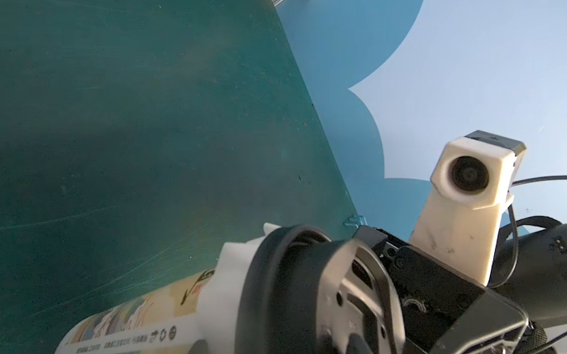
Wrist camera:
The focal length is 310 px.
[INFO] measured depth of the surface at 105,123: 22.7 cm
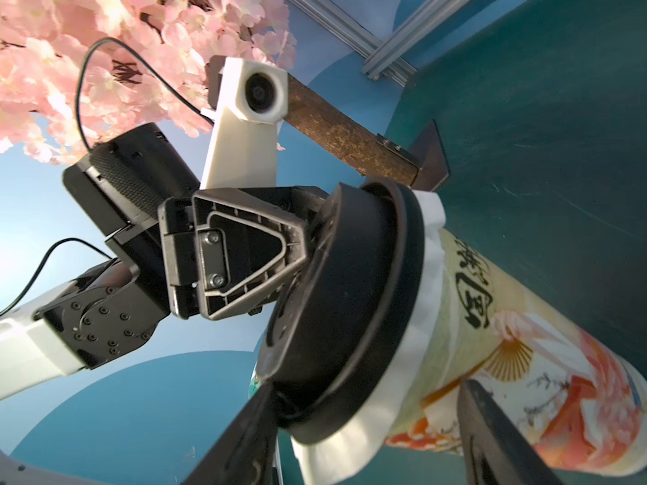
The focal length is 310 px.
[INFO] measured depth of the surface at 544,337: 11.5 cm
